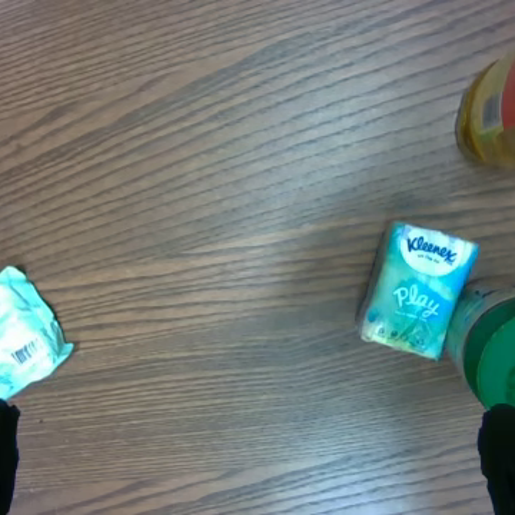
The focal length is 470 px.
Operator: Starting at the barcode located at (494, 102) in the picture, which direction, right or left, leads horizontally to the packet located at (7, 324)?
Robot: Left
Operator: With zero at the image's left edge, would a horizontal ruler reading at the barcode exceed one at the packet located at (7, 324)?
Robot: Yes
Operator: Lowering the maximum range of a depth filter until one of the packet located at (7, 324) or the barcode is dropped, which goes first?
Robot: The packet
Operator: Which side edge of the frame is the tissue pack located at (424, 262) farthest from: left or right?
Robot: Left
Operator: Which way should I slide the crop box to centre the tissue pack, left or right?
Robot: Right
